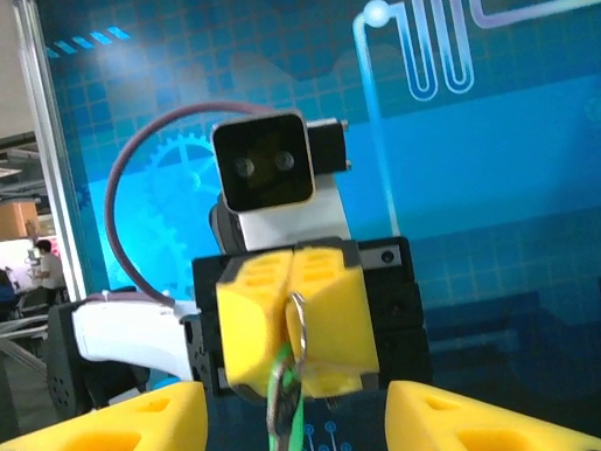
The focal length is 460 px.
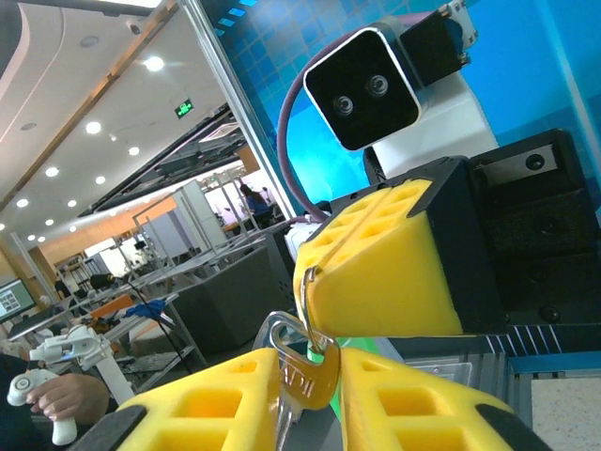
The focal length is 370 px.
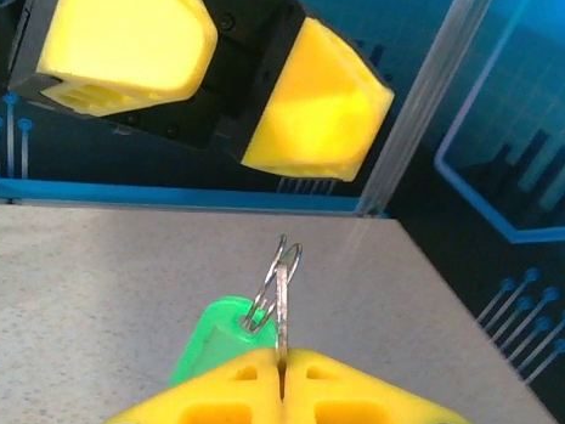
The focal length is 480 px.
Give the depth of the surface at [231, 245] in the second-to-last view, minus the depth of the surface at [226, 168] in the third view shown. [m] 3.69 m
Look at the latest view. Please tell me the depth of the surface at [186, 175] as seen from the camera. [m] 0.81 m
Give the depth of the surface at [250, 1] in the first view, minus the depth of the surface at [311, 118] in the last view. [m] 0.56 m
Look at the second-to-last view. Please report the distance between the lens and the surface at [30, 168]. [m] 4.15 m
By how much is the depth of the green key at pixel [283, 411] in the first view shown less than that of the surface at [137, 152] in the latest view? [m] 0.62 m
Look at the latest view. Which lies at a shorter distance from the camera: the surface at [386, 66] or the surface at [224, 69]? the surface at [224, 69]
